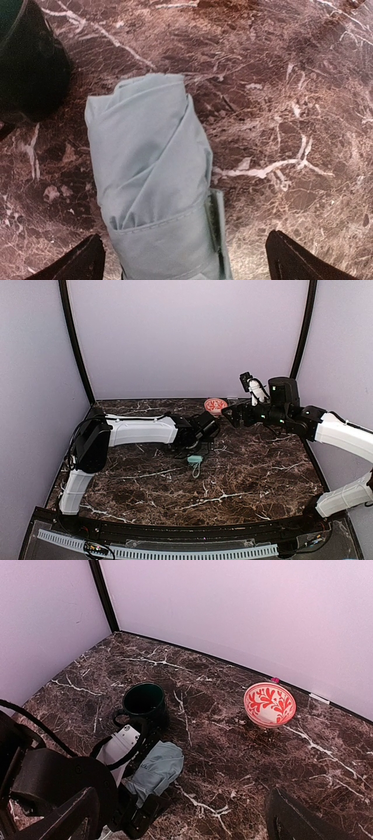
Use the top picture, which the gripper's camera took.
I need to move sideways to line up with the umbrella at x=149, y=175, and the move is 16 mm left.
